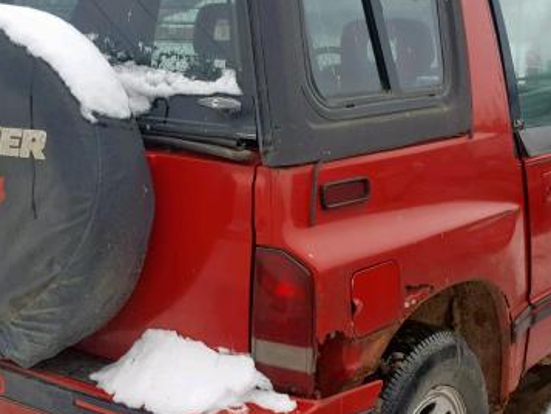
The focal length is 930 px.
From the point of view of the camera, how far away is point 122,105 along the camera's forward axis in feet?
7.26

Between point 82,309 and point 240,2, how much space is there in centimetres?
81

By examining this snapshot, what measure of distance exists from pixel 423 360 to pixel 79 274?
0.96 meters

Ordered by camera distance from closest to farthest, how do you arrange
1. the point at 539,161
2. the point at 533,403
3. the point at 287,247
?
the point at 287,247
the point at 539,161
the point at 533,403

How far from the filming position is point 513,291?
117 inches

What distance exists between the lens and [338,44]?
7.96 feet

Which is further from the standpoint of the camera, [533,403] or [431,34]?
[533,403]

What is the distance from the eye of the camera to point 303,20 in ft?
7.42

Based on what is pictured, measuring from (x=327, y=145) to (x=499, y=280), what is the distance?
35.8 inches

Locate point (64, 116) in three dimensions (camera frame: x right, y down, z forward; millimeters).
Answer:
(-479, -204, 2113)

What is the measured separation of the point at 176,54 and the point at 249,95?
0.96 feet

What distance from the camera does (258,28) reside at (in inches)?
86.1

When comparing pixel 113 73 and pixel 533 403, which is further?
pixel 533 403

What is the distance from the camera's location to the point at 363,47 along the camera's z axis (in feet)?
8.28

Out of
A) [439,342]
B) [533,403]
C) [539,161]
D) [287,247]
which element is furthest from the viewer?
[533,403]

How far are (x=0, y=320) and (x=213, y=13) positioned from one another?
0.91 meters

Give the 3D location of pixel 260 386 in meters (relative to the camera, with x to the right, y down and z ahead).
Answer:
(-0.04, 0.42, 2.15)

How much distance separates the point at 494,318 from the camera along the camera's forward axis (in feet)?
9.81

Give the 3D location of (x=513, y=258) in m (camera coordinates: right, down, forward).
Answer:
(0.76, 0.16, 2.96)

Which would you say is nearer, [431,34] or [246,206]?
[246,206]

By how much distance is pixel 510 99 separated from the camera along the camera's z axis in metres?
3.05

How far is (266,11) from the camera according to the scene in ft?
7.18

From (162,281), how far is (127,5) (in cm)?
76
